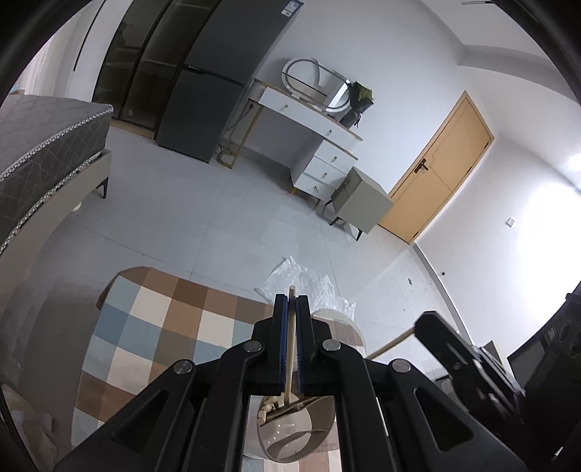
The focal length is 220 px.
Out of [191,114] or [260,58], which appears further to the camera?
[191,114]

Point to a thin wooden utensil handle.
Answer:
(290, 341)

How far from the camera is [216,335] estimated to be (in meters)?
0.36

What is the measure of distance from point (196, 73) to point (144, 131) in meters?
0.64

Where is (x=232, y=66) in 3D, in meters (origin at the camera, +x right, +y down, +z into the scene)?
(-0.361, -1.146, 1.043)

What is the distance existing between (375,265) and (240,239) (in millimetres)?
1177

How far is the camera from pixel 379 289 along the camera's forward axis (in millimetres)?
1520

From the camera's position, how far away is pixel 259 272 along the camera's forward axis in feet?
3.42

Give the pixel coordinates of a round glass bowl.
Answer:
[296,432]

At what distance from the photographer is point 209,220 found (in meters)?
1.11

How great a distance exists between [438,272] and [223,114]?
9.646 ft

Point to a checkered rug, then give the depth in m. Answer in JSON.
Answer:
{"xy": [152, 333], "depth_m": 0.291}

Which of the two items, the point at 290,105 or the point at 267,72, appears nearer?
the point at 290,105

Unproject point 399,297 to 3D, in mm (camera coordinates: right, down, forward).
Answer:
(871, 397, 1606)

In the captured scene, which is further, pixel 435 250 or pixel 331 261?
pixel 435 250

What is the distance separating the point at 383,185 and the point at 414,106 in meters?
1.00

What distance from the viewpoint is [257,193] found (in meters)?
1.59

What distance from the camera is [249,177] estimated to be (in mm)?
1709

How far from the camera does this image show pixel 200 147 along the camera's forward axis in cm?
142.9

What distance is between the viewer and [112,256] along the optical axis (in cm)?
65.0
